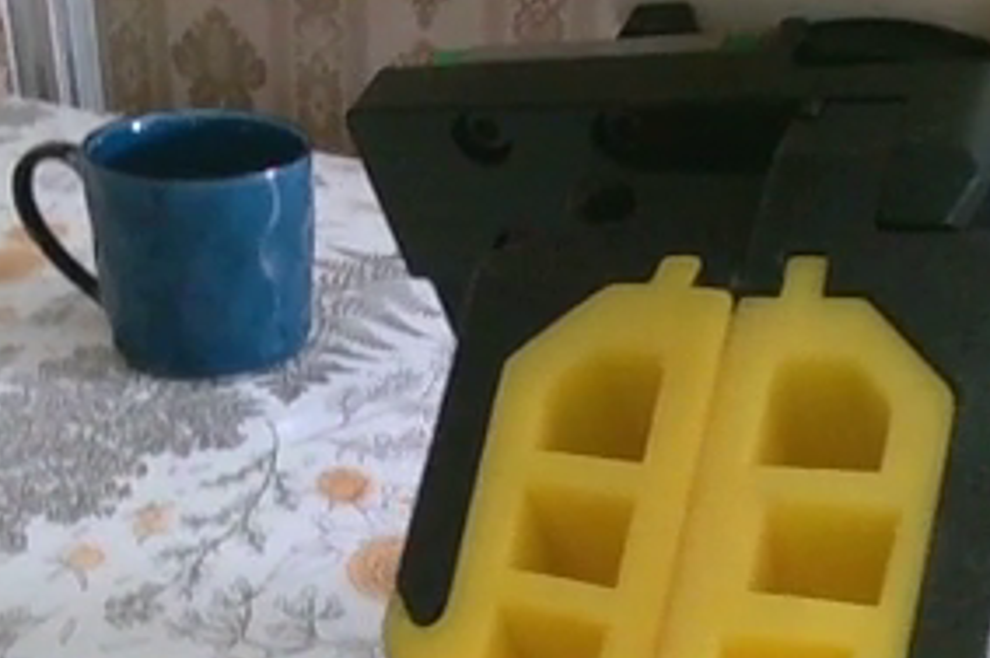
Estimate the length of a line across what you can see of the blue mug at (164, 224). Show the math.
True span: about 11.1 cm
Opposite edges: (164, 113), (164, 376)
Apparent span = 376 - 113 = 263 px
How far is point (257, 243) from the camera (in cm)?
51.6
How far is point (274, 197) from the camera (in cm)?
51.0
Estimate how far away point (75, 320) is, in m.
0.586
